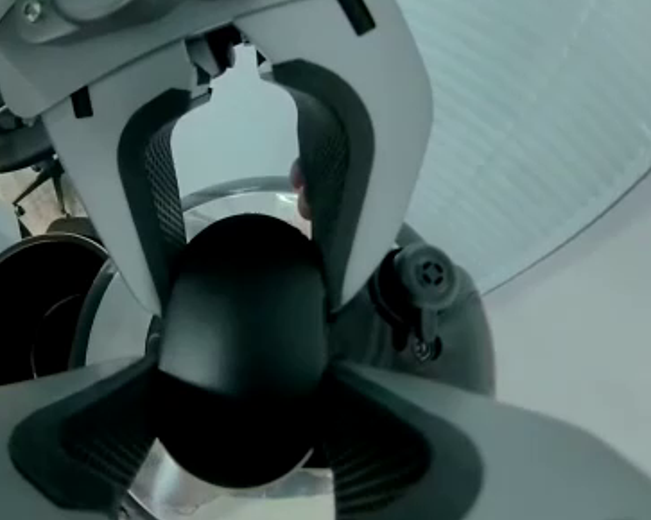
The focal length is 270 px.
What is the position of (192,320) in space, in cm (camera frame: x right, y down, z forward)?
(-4.1, 2.0, 7.9)

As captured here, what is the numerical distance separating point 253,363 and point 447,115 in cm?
37.7

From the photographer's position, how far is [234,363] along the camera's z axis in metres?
0.07

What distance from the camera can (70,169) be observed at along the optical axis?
63 millimetres

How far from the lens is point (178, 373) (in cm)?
7.2

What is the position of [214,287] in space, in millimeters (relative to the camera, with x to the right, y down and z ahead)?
(-36, 10, 84)

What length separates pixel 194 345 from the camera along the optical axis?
7.5 cm

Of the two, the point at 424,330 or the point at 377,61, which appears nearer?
the point at 377,61

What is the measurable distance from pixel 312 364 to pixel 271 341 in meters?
0.01

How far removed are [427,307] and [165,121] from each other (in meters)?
0.12

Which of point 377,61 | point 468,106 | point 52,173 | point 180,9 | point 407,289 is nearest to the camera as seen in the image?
point 180,9

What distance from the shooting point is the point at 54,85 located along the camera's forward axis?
0.04m

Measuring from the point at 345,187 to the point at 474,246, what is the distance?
40.1 cm

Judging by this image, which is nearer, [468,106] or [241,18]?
[241,18]

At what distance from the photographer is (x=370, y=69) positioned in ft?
0.24

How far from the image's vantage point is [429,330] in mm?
105

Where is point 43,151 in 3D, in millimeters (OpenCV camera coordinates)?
(-1302, -510, 770)

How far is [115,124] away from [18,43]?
0.143ft

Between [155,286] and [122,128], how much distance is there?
2.36 inches

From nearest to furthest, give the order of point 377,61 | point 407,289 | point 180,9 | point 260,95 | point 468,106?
point 180,9 < point 377,61 < point 407,289 < point 468,106 < point 260,95

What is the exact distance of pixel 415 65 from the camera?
0.07m

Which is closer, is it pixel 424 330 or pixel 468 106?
pixel 424 330

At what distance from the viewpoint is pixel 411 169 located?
0.09m
